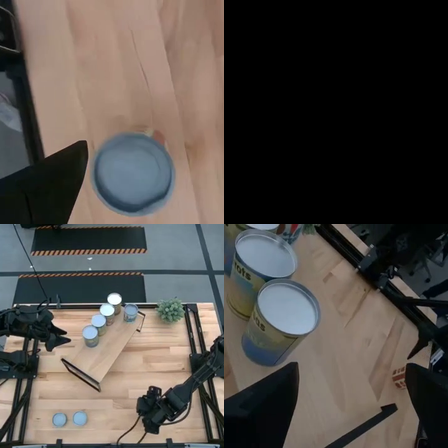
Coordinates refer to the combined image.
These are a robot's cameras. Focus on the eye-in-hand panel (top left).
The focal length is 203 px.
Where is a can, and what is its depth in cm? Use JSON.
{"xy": [132, 173], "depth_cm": 15.1}
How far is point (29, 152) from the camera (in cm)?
22.2
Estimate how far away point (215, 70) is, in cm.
20.0
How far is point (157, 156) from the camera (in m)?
0.15
